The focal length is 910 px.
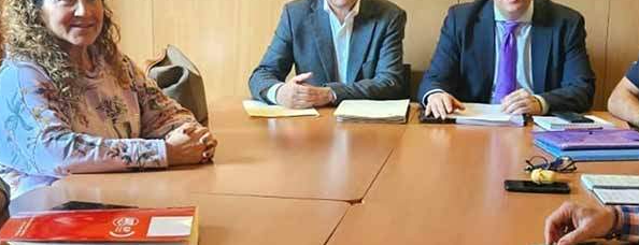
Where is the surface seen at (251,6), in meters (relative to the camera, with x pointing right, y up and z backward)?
(-0.32, 0.55, -4.43)

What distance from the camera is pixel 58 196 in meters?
1.96

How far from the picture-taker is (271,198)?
194 centimetres

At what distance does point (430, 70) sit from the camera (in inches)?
146

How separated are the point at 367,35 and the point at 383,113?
0.79 meters

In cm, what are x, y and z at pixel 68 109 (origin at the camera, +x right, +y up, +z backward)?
(-61, 3, -228)

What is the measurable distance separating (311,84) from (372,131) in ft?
3.28

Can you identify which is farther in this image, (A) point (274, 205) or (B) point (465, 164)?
(B) point (465, 164)

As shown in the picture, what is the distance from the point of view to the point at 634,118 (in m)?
3.02

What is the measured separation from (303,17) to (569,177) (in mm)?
1901

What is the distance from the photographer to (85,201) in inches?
74.8

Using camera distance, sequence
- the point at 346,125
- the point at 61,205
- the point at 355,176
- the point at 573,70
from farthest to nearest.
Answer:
the point at 573,70
the point at 346,125
the point at 355,176
the point at 61,205

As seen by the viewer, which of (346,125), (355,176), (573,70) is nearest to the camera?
(355,176)

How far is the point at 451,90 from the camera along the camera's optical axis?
3.67 m

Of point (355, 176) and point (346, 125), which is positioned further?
point (346, 125)

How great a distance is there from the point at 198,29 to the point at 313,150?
7.07ft

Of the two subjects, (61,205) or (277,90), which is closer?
(61,205)

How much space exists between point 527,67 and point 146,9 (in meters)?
1.91

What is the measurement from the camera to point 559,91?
10.7ft

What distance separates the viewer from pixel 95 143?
221 cm

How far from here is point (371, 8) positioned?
3.78 metres

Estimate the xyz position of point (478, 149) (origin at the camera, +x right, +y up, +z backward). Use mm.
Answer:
(440, -76, -2501)

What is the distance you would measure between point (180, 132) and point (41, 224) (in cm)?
75
